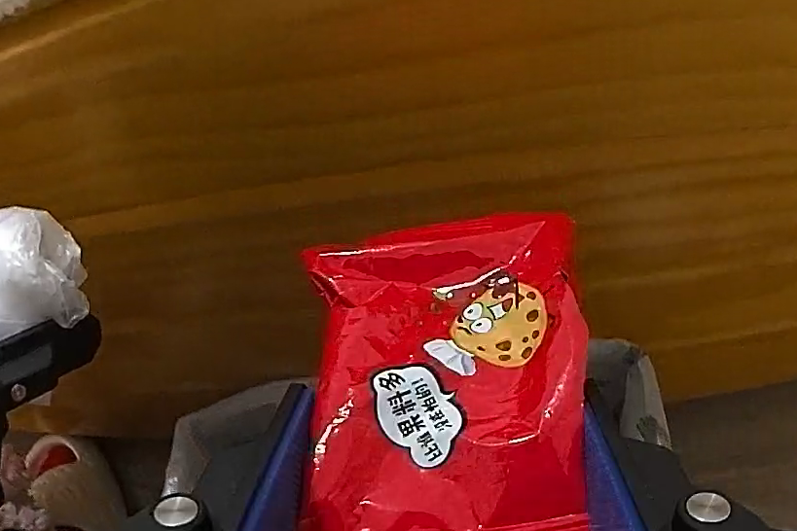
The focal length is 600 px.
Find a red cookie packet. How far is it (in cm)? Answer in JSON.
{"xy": [448, 405], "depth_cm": 11.1}
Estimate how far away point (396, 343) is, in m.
0.119
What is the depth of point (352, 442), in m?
0.109
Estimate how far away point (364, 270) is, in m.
0.132
